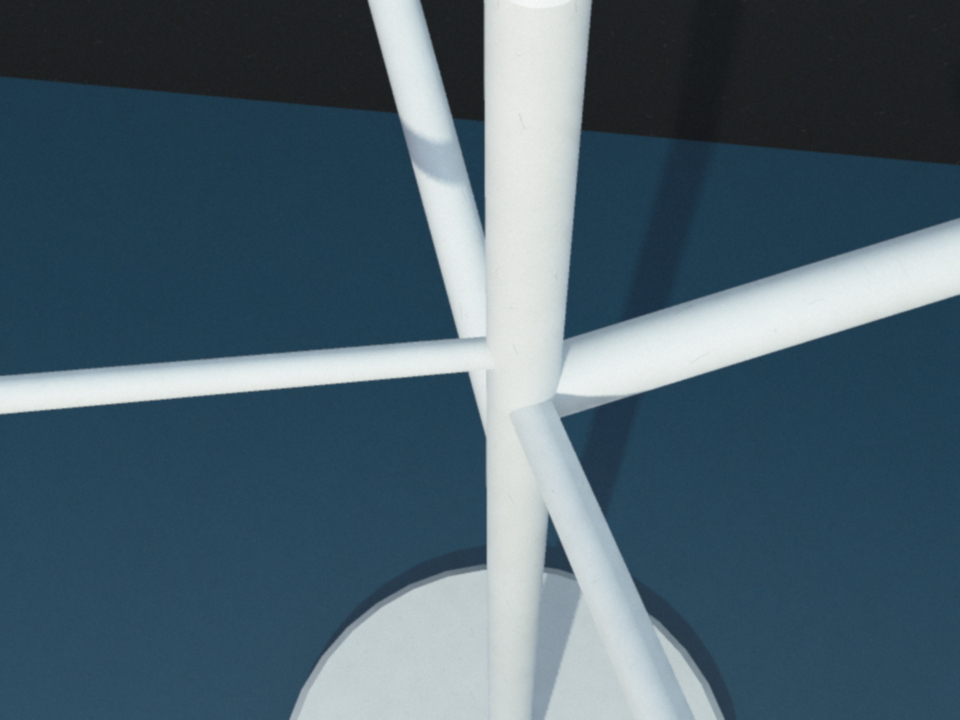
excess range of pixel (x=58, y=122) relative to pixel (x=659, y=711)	452 mm.
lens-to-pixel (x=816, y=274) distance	289 mm.
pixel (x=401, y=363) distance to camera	267 mm.
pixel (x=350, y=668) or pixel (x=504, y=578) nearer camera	Pixel (x=504, y=578).
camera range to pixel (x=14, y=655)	594 mm.
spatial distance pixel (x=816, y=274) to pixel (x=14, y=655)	388 mm.
